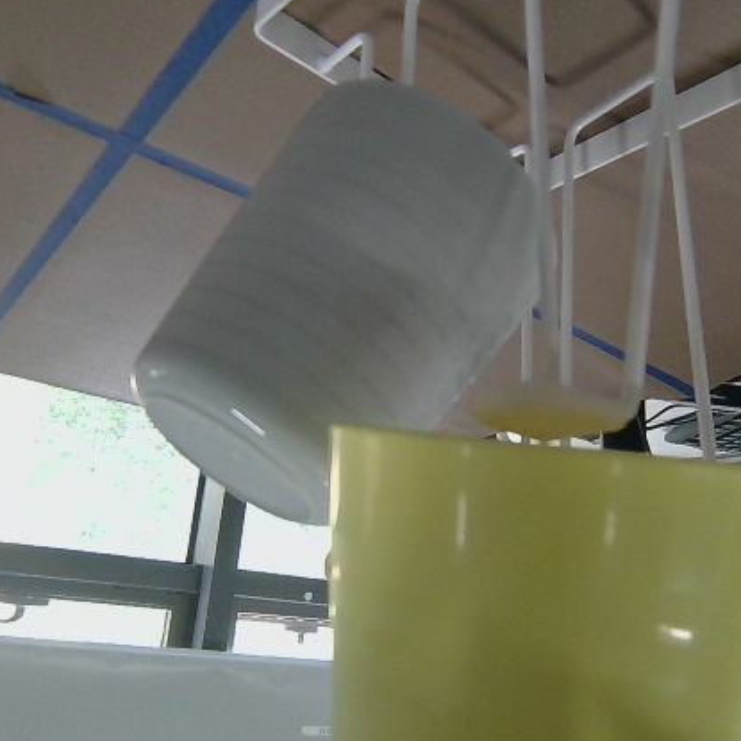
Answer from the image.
Input: How wide is the white IKEA cup at (x=370, y=275) from the gripper's point of view, in centimetres? A rough figure will do.
Output: 6 cm
Input: Please estimate the real-world length of the white IKEA cup at (x=370, y=275), taking its longest visible dimension. Report lengths in centimetres. A rough figure will do.
Output: 10 cm
Input: How far does the camera sit from the white IKEA cup at (x=370, y=275), in centimetres? A rough figure will do.
Output: 17 cm
